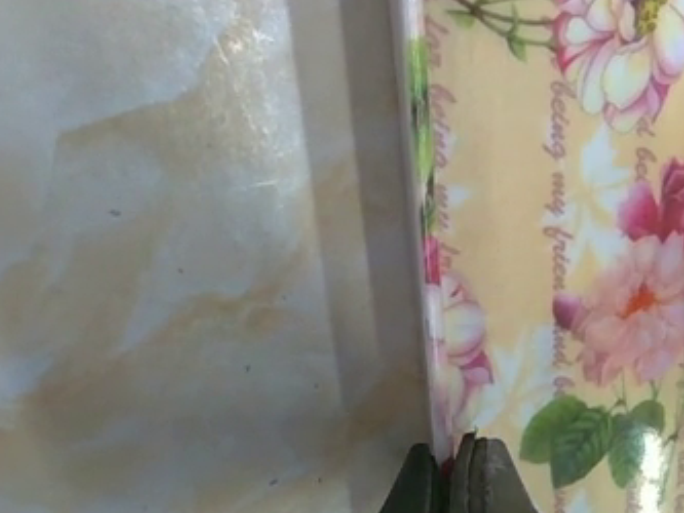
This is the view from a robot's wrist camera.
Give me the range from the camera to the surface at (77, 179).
About 4.5 in from the camera.
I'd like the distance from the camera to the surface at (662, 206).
Its depth is about 6.3 in.
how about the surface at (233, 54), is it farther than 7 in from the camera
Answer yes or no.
No.
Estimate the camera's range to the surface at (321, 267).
Close to 5.2 in.
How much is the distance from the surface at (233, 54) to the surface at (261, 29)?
Looks like 0.2 in.
